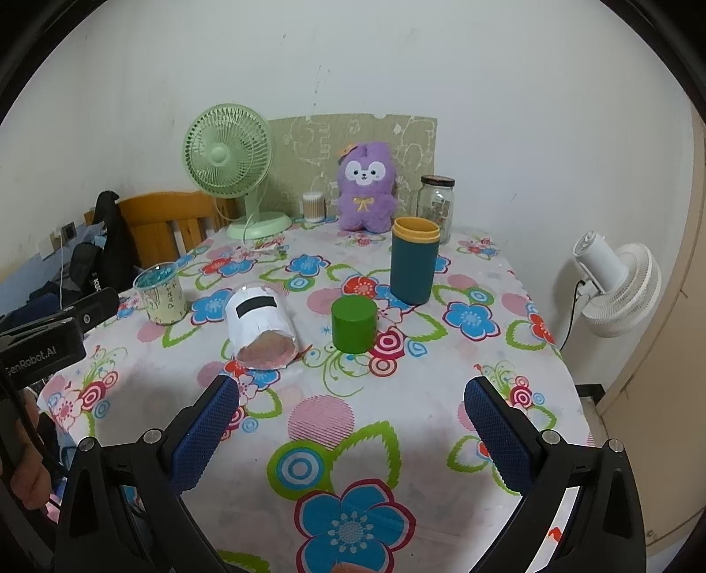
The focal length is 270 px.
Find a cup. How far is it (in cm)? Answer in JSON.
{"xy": [415, 235], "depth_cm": 31.3}
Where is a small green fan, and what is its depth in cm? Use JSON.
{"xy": [229, 142], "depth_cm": 44.2}
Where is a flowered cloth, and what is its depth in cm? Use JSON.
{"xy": [351, 458], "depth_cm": 19.3}
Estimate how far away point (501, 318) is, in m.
0.34
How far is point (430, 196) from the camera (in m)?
0.51
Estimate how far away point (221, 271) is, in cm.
46.5
